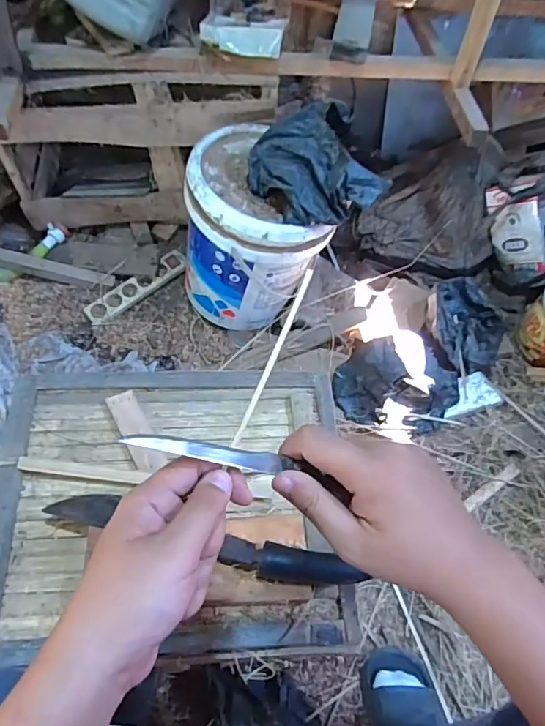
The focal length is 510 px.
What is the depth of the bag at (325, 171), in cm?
89.2
